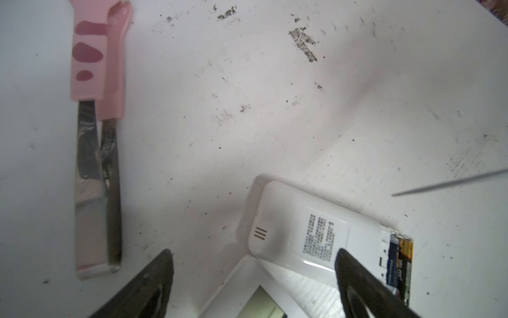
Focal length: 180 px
side shift to align with the batteries at (399, 261) (inches; positive means left) = -4.5
the remote control at (299, 234) L/R of the jaws = right
forward gap from the fingertips along the gripper's pointing direction to the batteries at (399, 261) (inches) = 1.0
the batteries at (399, 261) vertical misalignment, end effector frame (inches; positive means up) = -1.6
the remote control at (299, 234) approach depth from the jaw tips (inches) = 1.2
